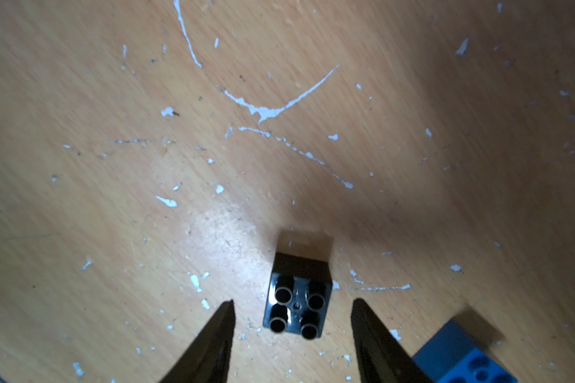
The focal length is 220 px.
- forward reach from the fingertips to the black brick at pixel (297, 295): 1.1 cm
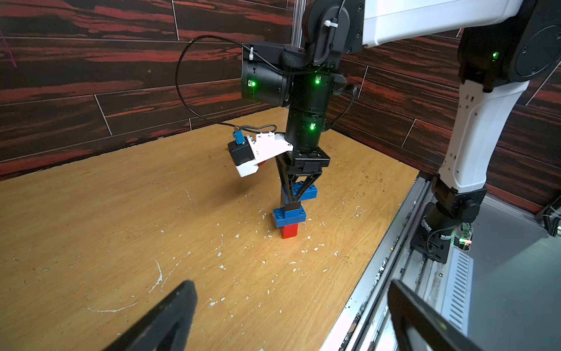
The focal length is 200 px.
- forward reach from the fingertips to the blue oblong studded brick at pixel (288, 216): 24.5 cm
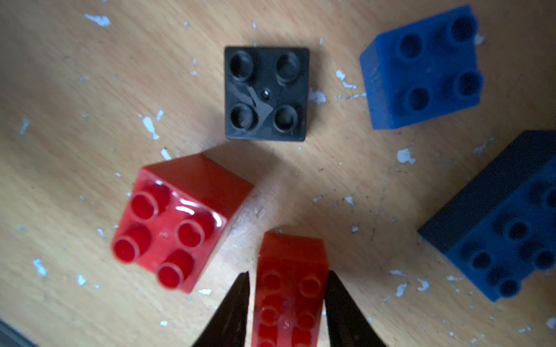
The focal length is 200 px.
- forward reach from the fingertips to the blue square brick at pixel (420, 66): 1.4 cm
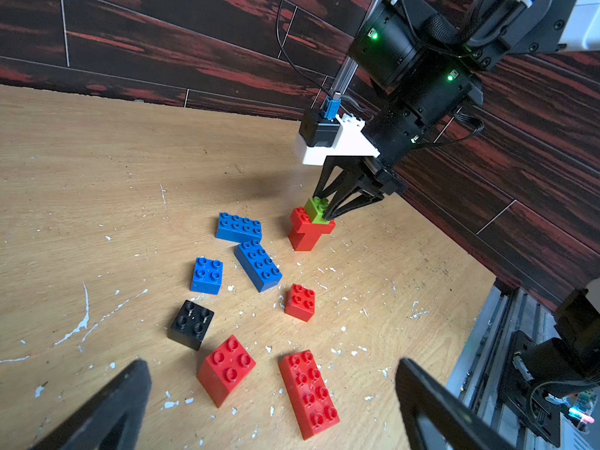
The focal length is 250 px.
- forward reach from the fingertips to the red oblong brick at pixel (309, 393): 8.1 cm
